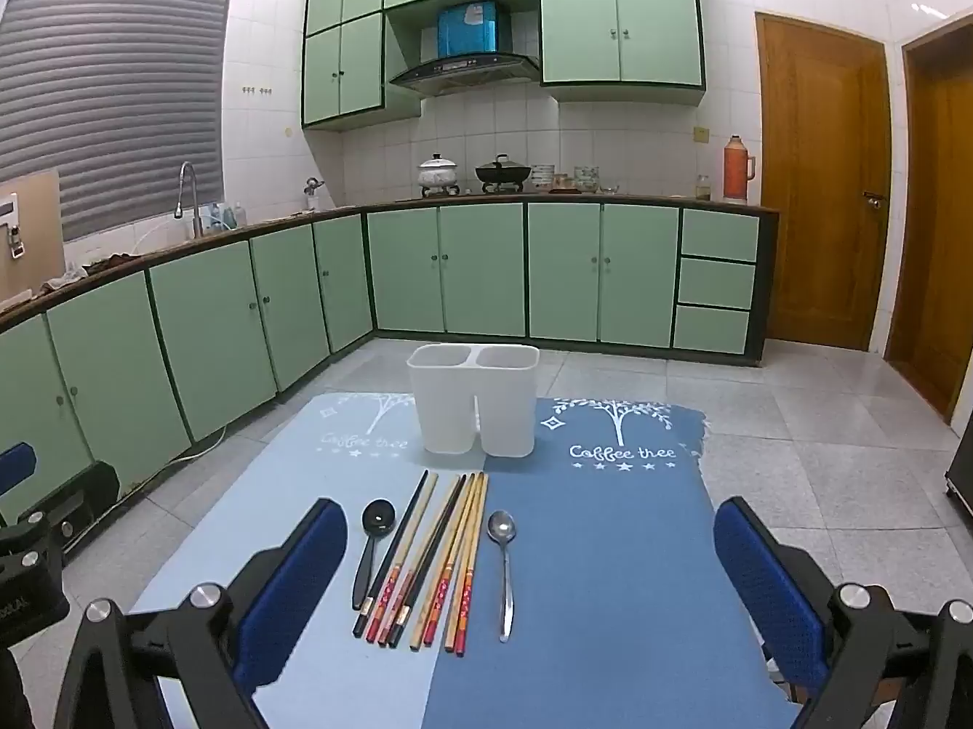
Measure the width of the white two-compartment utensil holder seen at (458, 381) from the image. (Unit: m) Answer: Maybe 0.142 m.
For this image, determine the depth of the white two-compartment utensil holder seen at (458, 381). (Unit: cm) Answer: I'd estimate 50.4 cm.
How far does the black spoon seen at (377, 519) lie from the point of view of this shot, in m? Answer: 0.422 m.
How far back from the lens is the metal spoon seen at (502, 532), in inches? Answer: Approximately 16.4 in.
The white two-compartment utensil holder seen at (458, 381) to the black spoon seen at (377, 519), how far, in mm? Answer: I get 179 mm.
